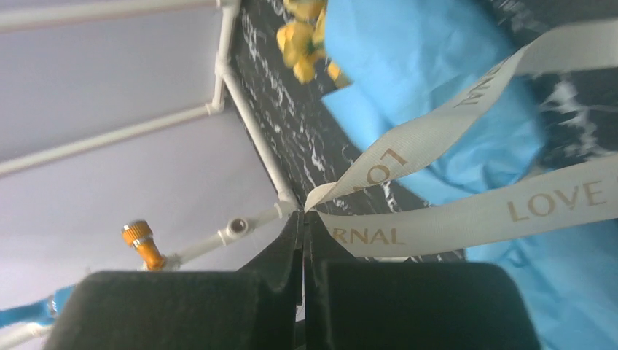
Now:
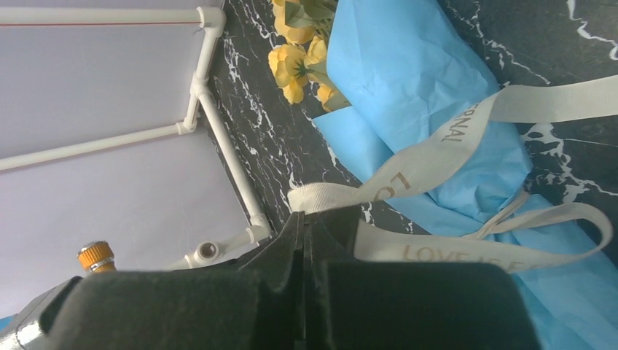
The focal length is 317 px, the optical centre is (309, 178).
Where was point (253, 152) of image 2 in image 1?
[277, 129]
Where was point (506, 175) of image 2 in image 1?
[517, 149]
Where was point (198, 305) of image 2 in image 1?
on the gripper
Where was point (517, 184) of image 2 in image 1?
[528, 159]
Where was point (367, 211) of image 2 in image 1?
[386, 186]
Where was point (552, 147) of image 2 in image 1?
[571, 117]
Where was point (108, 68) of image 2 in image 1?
[135, 57]
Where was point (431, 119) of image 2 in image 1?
[433, 94]
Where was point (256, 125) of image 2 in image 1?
[277, 102]
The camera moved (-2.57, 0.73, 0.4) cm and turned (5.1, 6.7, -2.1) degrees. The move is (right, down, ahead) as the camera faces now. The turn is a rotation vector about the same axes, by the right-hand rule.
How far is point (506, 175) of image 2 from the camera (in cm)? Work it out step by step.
In image 1: (517, 149)
Lens distortion: small
Corrected for the turn = (517, 149) rotated by (-5.1, -6.7, 2.1) degrees = (467, 185)
Parallax in x = 467 - 506 = -39 px
Pixels from centre = 467 - 309 = 158 px
Depth = (focal length × move right - pixels from centre × move ahead) / parallax = (317 × (-2.57) - 158 × 0.4) / (-39) = (-814.69 - 63.2) / (-39) = -877.89 / (-39) = 22.5 cm
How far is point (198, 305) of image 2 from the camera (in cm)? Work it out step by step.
In image 1: it moves with the camera, so can't triangulate
Estimated depth ≈ 3.1 cm
